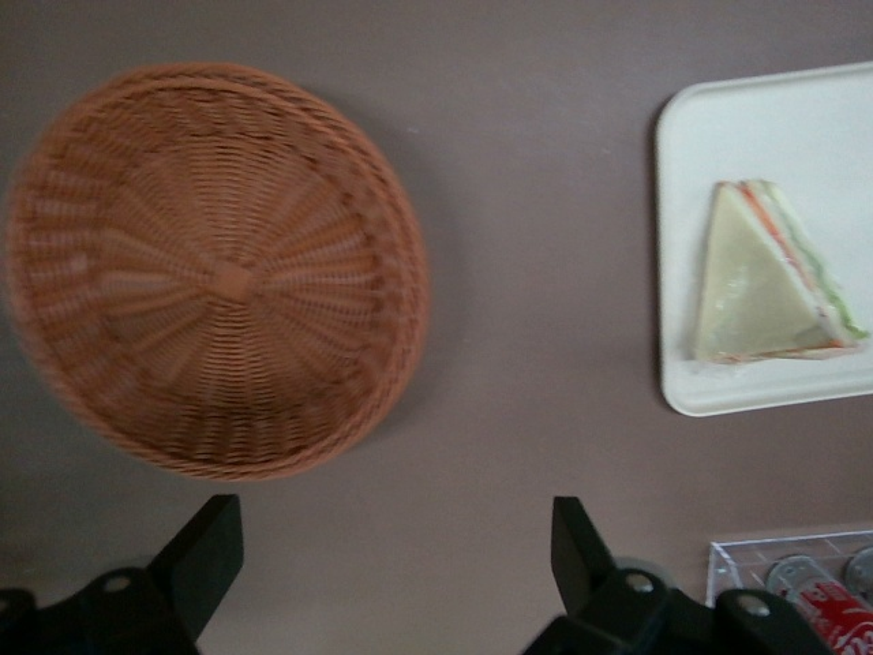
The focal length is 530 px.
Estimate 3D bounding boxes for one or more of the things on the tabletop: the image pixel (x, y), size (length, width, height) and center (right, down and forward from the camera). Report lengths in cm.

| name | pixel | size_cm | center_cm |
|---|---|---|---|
| brown wicker basket | [213, 268] | [28.0, 27.9, 5.9] | [-15.2, -3.2, 39.0] |

